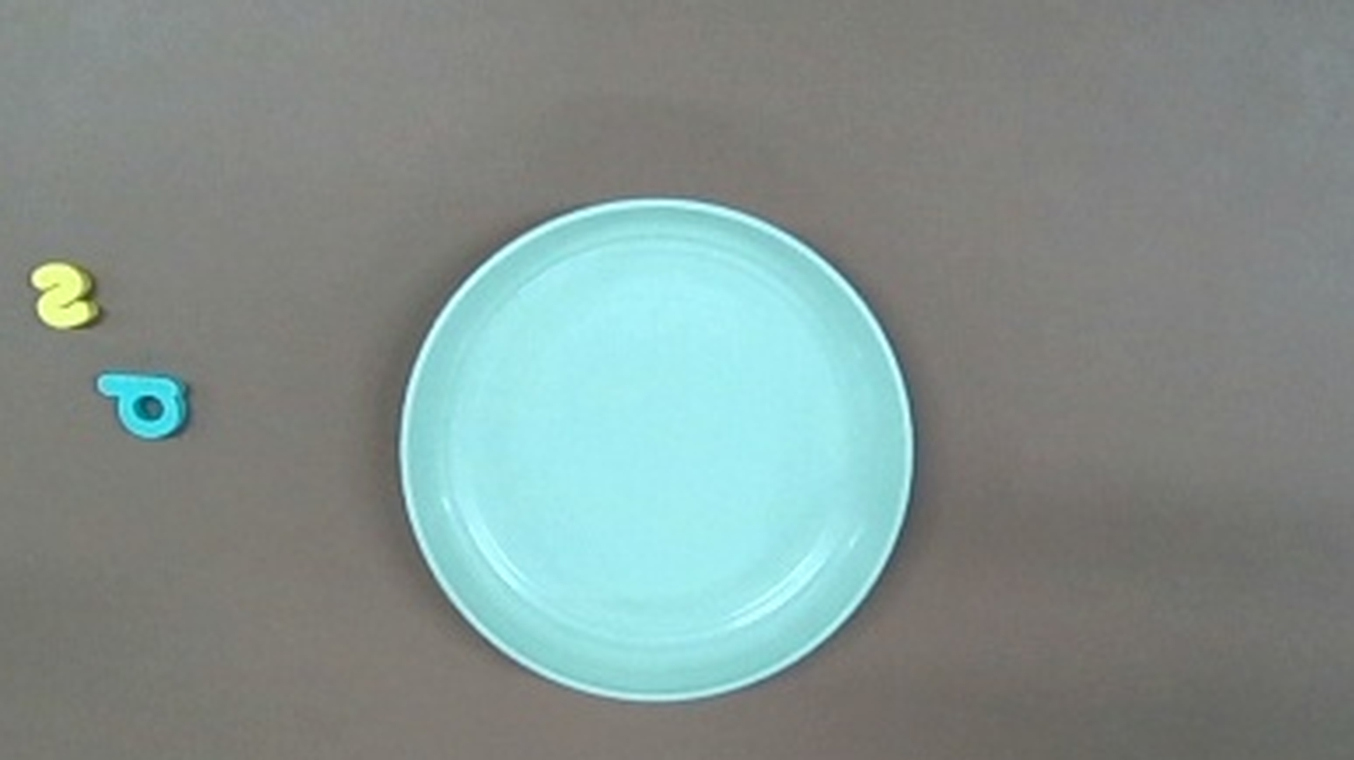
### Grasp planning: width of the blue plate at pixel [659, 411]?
Approximately 19.7 cm

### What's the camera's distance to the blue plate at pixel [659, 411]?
Approximately 53.9 cm

